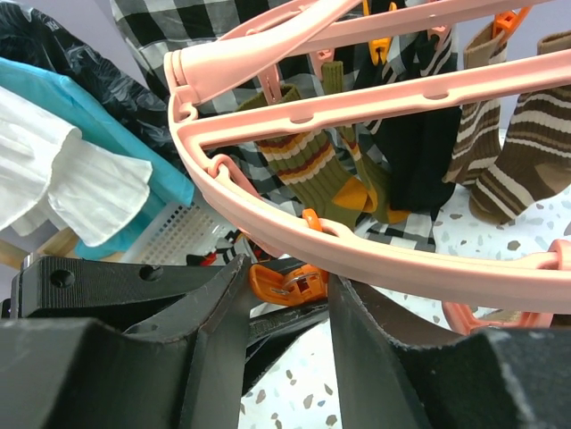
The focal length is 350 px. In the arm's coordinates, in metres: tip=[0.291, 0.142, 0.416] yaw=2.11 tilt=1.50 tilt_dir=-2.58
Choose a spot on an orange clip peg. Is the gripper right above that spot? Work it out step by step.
Orange clip peg: at (296, 288)
Where the gripper would land: (289, 262)
Gap right in the picture ≈ 0.000 m
Gap up in the picture ≈ -0.008 m
Picture right, in the arm's axes = (cos(yaw), sin(yaw)) = (cos(2.11), sin(2.11)) = (-0.513, 0.858)
Picture up, in the arm's axes = (-sin(yaw), cos(yaw)) = (-0.858, -0.513)
Move = gap right * picture right + gap up * picture up = 0.000 * (-0.513, 0.858) + (-0.008) * (-0.858, -0.513) = (0.007, 0.004) m
New position = tip + move = (0.291, 0.142) + (0.007, 0.004) = (0.298, 0.146) m
Length of the move = sqrt(0.007^2 + 0.004^2) = 0.008 m
Lined up (within 0.02 m)? 0.008 < 0.02, so yes
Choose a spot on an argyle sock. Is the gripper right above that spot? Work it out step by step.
Argyle sock: at (530, 172)
Where the gripper would land: (289, 262)
Gap right in the picture ≈ 0.225 m
Gap up in the picture ≈ 0.229 m
Picture right, in the arm's axes = (cos(yaw), sin(yaw)) = (cos(2.11), sin(2.11)) = (-0.513, 0.858)
Picture up, in the arm's axes = (-sin(yaw), cos(yaw)) = (-0.858, -0.513)
Move = gap right * picture right + gap up * picture up = 0.225 * (-0.513, 0.858) + 0.229 * (-0.858, -0.513) = (-0.312, 0.076) m
New position = tip + move = (0.291, 0.142) + (-0.312, 0.076) = (-0.021, 0.218) m
Length of the move = sqrt((-0.312)^2 + 0.076^2) = 0.321 m
Lined up (within 0.02 m)? 0.321 >= 0.02, so no
